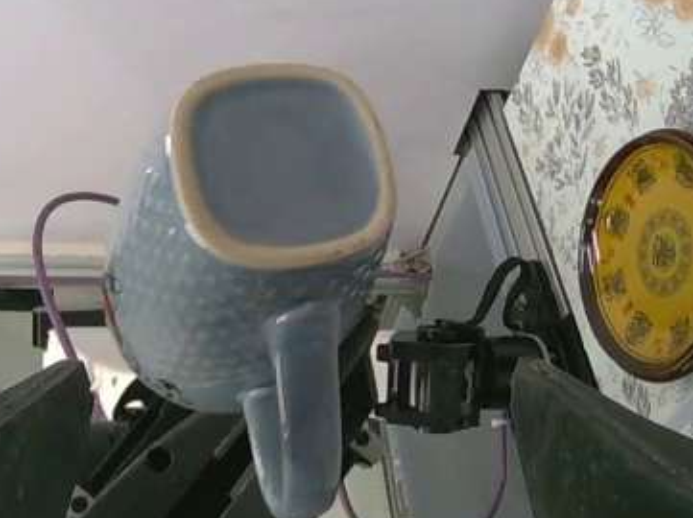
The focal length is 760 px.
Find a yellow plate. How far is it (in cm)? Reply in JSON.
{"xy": [659, 240], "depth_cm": 48.1}
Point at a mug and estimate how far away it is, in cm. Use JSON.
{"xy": [254, 231], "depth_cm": 14.6}
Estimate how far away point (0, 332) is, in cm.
287.6
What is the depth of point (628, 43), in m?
0.541
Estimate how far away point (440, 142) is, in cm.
84.5
